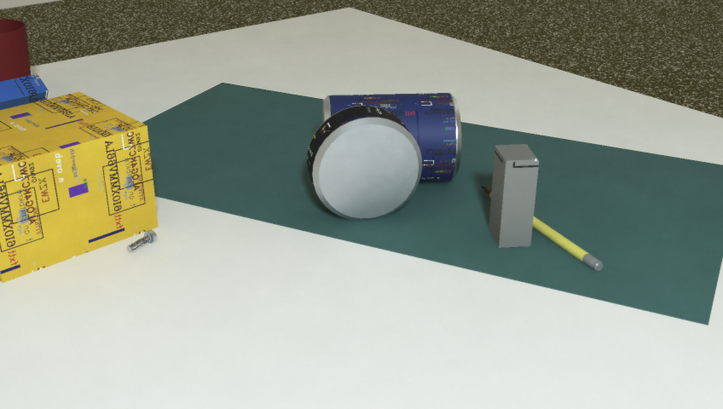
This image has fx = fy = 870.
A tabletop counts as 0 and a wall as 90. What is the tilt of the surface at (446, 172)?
59°
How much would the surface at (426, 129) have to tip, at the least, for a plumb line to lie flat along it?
31°
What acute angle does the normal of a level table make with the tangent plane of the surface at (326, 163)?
0°
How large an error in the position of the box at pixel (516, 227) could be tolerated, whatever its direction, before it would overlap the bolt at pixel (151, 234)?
25 centimeters
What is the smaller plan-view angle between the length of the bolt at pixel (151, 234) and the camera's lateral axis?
59°
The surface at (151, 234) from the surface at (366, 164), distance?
17 centimeters
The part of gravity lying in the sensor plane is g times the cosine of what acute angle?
26°
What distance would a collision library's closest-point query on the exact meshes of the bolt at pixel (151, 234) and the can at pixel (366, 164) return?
12 centimeters
